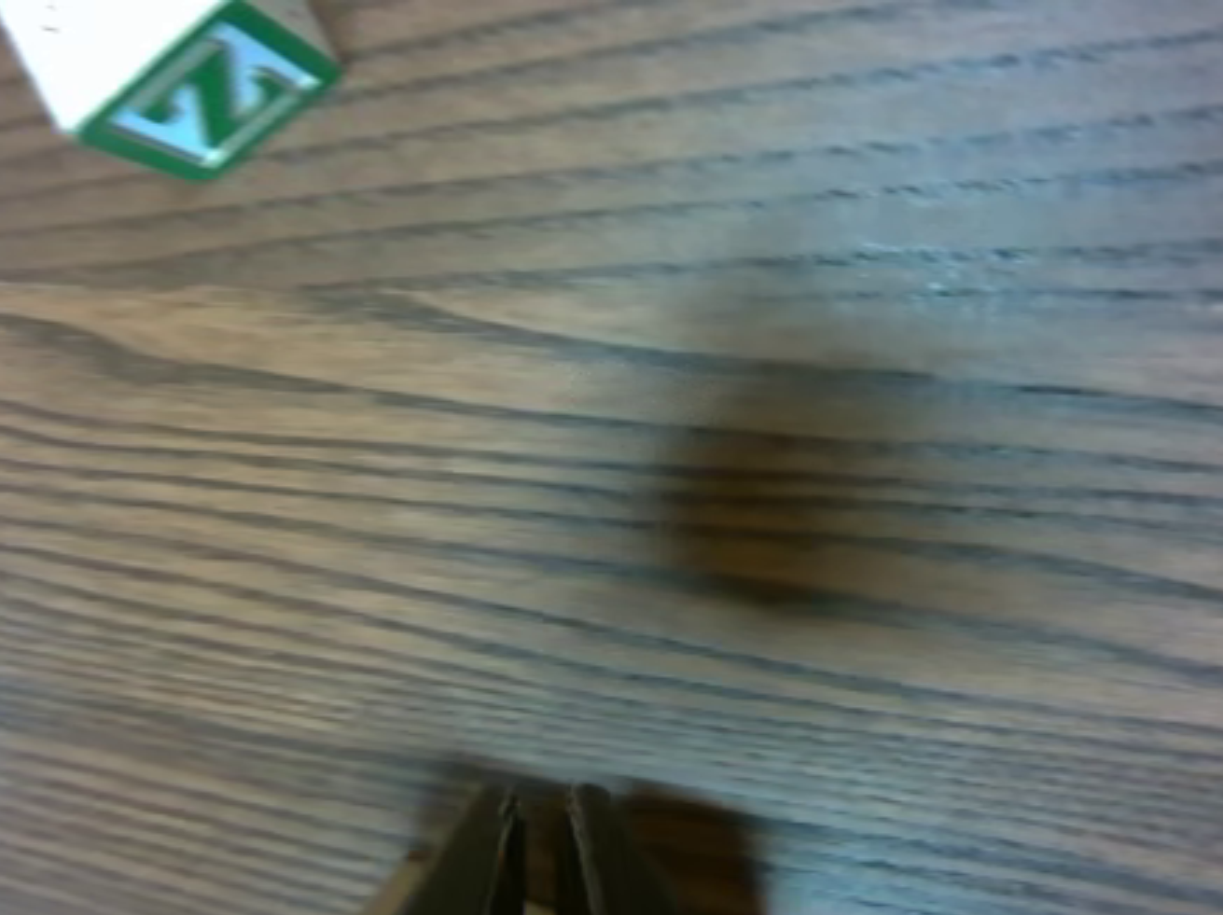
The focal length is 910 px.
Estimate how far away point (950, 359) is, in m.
0.12
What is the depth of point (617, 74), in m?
0.13
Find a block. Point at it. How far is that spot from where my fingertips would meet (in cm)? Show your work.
Where the fingertips would meet: pixel (532, 833), depth ≈ 9.5 cm
Block: pixel (172, 79), depth ≈ 11.6 cm
Forward = object depth − fingertip depth = 11.6 − 9.5 = 2.1 cm
Right of the fingertips ≈ -4.7 cm
Down from the fingertips ≈ -8.9 cm
Straight-line distance = √(forward² + right² + down²) = √(2.1² + (-4.7)² + (-8.9)²) = 10.3 cm
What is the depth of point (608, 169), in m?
0.13
